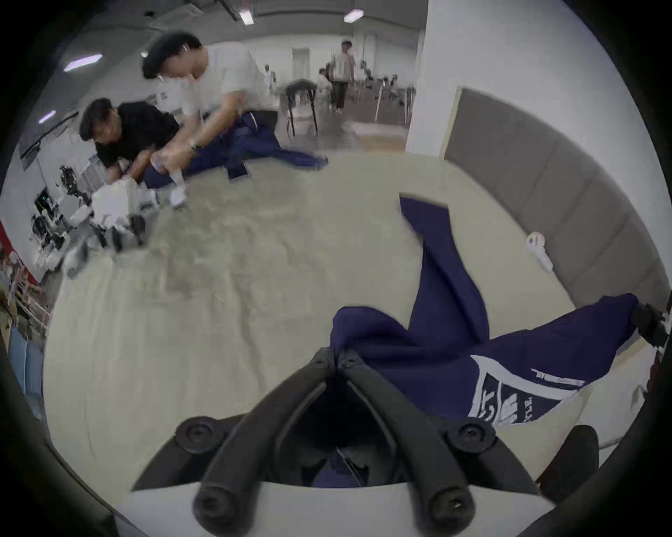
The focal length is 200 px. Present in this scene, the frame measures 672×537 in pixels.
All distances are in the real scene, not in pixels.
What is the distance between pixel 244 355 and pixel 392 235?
0.38 metres

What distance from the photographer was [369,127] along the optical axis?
2770 millimetres

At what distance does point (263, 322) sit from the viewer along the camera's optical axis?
0.30 meters

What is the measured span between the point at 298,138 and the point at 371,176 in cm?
231.3

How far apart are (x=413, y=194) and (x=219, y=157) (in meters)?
0.75

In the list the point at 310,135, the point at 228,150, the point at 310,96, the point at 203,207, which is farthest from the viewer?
the point at 310,135

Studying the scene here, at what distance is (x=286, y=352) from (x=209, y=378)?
0.442 ft

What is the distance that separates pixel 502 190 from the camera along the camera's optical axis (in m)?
0.53

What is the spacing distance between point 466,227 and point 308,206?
44.4cm

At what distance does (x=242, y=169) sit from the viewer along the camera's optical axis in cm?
61.6

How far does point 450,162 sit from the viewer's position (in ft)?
2.46

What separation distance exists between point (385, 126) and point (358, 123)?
1.688 ft

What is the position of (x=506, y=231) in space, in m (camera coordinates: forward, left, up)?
(0.501, -0.574, 0.125)

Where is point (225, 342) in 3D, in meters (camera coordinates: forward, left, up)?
(0.273, 0.176, -0.118)

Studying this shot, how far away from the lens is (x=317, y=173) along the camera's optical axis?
592mm

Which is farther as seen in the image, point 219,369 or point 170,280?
point 170,280

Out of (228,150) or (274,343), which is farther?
(228,150)

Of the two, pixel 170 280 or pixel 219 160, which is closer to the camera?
pixel 170 280

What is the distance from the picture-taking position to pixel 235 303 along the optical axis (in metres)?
0.32

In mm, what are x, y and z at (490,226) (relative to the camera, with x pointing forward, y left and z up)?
(506, -497, 138)

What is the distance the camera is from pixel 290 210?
18.42 inches

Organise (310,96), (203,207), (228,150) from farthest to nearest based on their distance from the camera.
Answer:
1. (310,96)
2. (228,150)
3. (203,207)

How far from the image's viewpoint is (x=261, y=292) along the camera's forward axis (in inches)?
13.07
